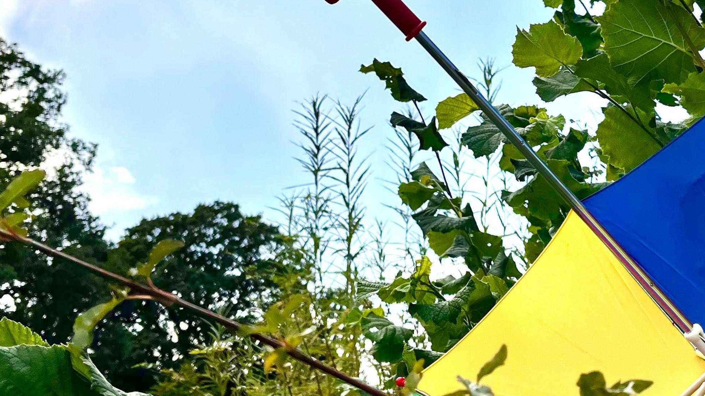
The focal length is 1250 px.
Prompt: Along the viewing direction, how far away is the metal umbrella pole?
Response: 42.7 inches

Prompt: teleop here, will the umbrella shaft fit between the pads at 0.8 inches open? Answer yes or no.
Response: yes

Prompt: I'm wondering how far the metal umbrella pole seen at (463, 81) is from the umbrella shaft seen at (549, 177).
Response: 4.5 inches

